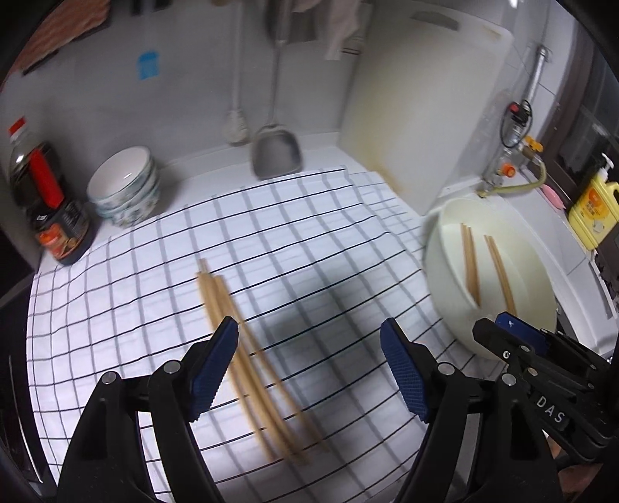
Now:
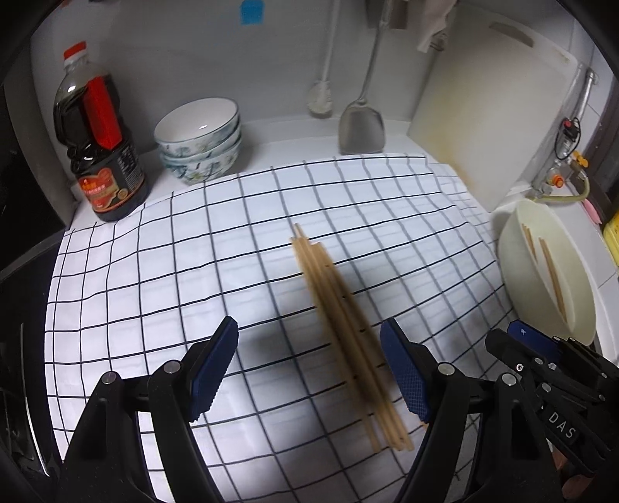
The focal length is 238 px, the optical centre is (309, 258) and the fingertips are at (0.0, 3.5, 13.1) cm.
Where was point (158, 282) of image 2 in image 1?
[101, 317]
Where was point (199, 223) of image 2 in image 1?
[127, 265]
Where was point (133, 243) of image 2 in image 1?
[82, 285]
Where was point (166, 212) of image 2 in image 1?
[104, 256]
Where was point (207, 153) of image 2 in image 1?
[127, 204]
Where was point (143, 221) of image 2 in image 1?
[88, 265]
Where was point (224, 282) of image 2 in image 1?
[146, 315]
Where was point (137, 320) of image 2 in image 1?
[89, 349]
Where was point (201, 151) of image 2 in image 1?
[122, 203]
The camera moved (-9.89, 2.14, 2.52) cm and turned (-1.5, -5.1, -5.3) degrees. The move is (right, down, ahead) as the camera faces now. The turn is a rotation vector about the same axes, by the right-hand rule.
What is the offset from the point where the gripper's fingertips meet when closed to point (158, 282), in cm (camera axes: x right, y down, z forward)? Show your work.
Match in image 1: (101, 317)
Lens distortion: too large to triangulate
Depth by eye ≈ 21.7 cm
Right of the camera ≈ -16.2 cm
Down from the camera ≈ 2.5 cm
From the fingertips = (right, down, depth) - fingertips = (-16.2, 2.5, 21.7) - (0.0, 3.5, 13.1) = (-16.2, -1.0, 8.6) cm
Between the fingers? no
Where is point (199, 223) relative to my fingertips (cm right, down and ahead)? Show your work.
Match in image 1: (127, 265)
Lens distortion: too large to triangulate
Depth by eye ≈ 25.9 cm
Right of the camera ≈ -13.0 cm
Down from the camera ≈ -4.1 cm
From the fingertips = (right, down, depth) - fingertips = (-13.0, -4.1, 25.9) - (0.0, 3.5, 13.1) = (-13.0, -7.6, 12.8) cm
Between the fingers? no
